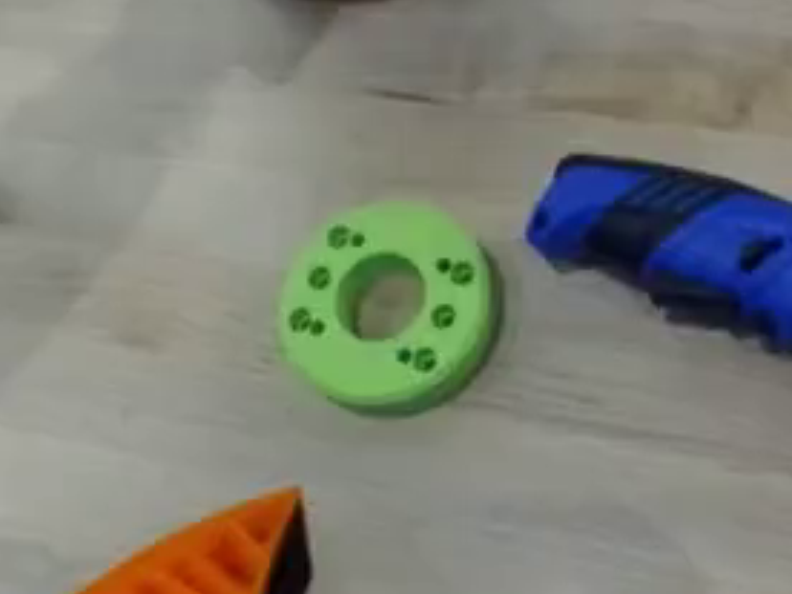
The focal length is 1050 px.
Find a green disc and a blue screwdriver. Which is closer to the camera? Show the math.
Green disc: pixel (385, 377), depth ≈ 40.8 cm
Blue screwdriver: pixel (747, 262), depth ≈ 37.0 cm
Compare the depths: 37.0 < 40.8
Closer to the camera: blue screwdriver
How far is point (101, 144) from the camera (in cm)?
49.3
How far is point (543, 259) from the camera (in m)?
0.430
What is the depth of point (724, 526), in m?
0.386
